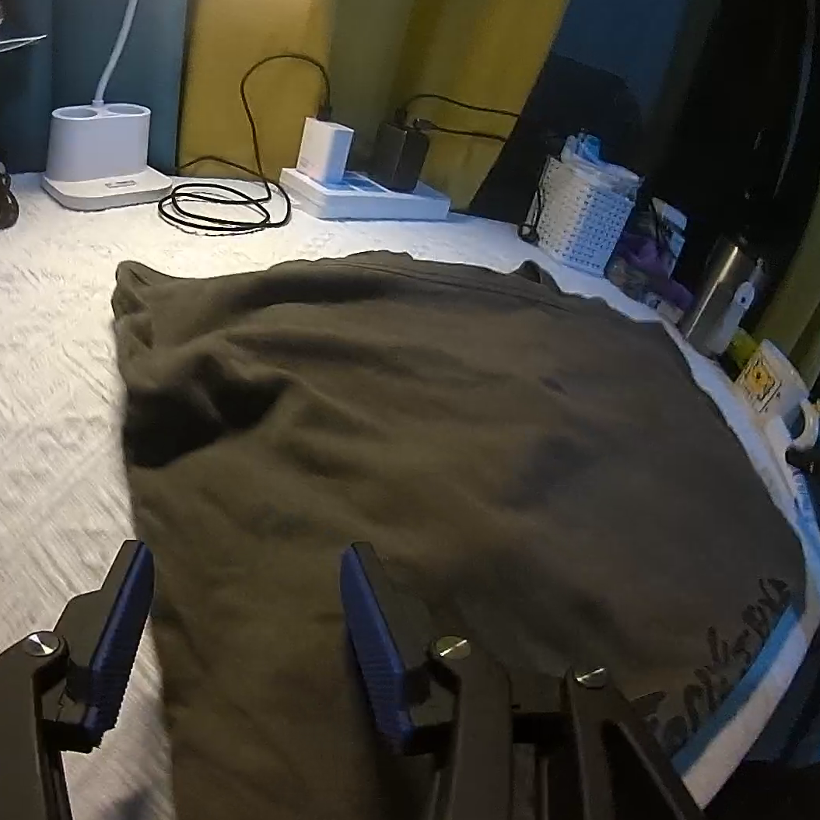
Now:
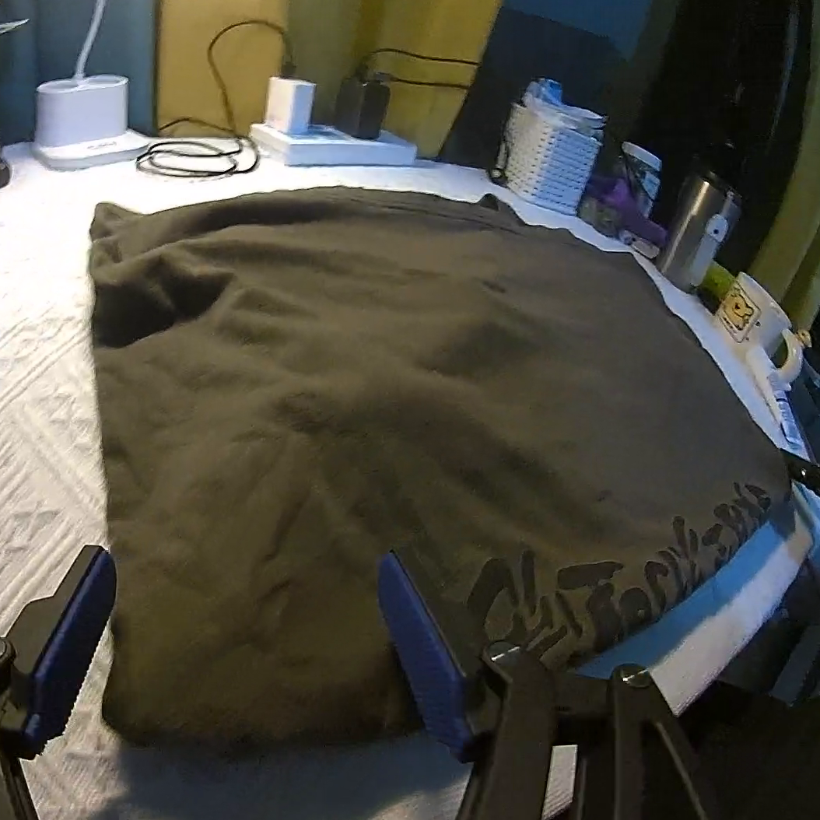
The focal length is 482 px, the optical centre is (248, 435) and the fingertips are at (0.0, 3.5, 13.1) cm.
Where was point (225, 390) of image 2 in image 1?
[292, 540]
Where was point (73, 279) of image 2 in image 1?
[96, 363]
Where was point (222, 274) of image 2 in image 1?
[276, 377]
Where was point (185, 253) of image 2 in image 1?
[234, 348]
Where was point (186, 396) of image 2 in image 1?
[247, 544]
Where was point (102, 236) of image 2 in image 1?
[131, 312]
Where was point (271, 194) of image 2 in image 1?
[317, 263]
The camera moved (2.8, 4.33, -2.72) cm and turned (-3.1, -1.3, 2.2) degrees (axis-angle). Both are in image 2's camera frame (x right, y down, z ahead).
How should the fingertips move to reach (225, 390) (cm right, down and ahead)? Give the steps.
Same point in image 1: (292, 540)
Lens distortion: small
With the camera's turn undone = (292, 540) rotated by (3.1, 1.3, -2.2) degrees = (306, 511)
Shift in y = 511 - 390 = 121 px
Pixels from centre = 511 - 435 = 76 px
Depth = (focal length * move down - pixels from centre * move ahead) / shift = (482 * 4.33 - 76 * (-2.72)) / 121 = (2087.06 - (-206.72)) / 121 = 2293.78 / 121 = 19.0 cm
Right of the camera = (x - centre x) * depth / focal length = (225 - 248) * 19.0 / 482 = -0.9 cm
Down from the camera = (y - centre y) * depth / focal length = (390 - 435) * 19.0 / 482 = -1.8 cm
From the fingertips = (right, down, depth) - fingertips = (-0.9, -1.8, 19.0) - (0.0, 3.5, 13.1) = (-0.9, -5.3, 5.9) cm
Between the fingers? no
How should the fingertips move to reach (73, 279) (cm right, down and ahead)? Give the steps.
Same point in image 1: (96, 363)
Lens distortion: too large to triangulate
Depth ≈ 24.4 cm
Right of the camera ≈ -9.7 cm
Down from the camera ≈ -8.6 cm
From the fingertips = (right, down, depth) - fingertips = (-9.7, -8.6, 24.4) - (0.0, 3.5, 13.1) = (-9.7, -12.1, 11.3) cm
Between the fingers? no
